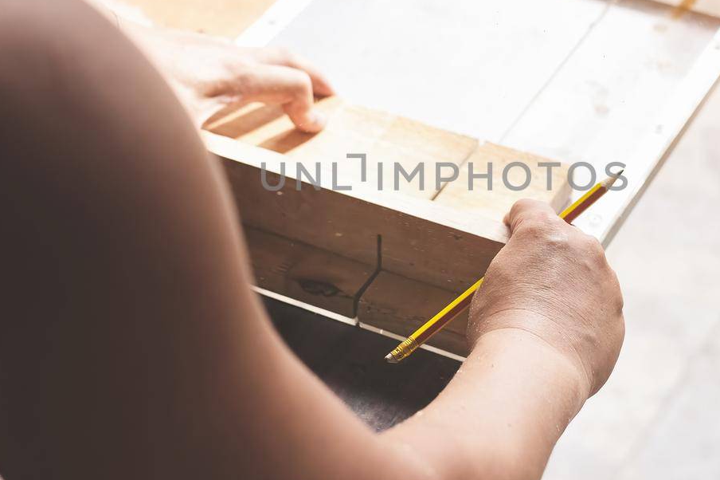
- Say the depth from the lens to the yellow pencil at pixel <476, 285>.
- Roughly 115 centimetres from the viewpoint.
